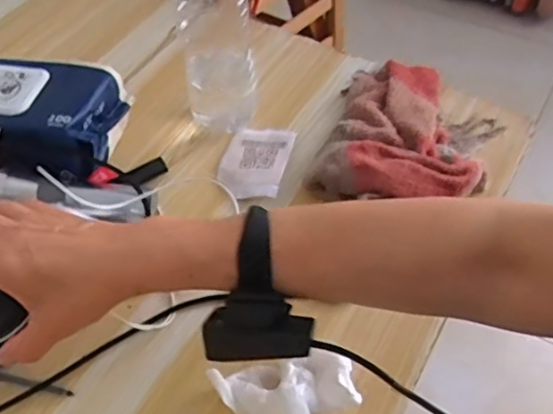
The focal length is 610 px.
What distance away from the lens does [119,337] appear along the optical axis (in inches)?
18.28

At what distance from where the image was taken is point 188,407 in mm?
425

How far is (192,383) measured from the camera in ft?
1.420

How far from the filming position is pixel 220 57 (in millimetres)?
573

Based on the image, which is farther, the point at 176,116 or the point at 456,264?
the point at 176,116

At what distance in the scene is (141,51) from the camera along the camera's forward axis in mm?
674

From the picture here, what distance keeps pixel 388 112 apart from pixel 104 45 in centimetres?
34.8

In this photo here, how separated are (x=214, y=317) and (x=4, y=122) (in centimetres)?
25.2

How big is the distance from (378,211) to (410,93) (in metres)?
0.271

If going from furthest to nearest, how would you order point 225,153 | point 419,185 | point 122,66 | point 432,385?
point 432,385, point 122,66, point 225,153, point 419,185

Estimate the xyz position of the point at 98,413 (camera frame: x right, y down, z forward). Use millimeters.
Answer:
(-126, 147, 431)

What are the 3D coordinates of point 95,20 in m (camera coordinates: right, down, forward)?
(-0.220, -0.227, 0.739)

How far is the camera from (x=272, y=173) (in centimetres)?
54.8

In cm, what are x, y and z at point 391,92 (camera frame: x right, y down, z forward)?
(11.1, -11.1, 59.0)

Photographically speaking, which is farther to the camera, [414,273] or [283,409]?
[283,409]

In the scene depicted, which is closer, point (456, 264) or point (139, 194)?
point (456, 264)

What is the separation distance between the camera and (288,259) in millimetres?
363

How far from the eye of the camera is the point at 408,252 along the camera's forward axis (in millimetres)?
343

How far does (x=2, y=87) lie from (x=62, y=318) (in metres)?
0.242

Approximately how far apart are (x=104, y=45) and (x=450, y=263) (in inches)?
20.37

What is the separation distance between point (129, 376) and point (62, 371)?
0.050m

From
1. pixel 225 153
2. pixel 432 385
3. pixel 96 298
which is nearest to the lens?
pixel 96 298

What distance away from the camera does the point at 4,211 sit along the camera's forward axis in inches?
16.72
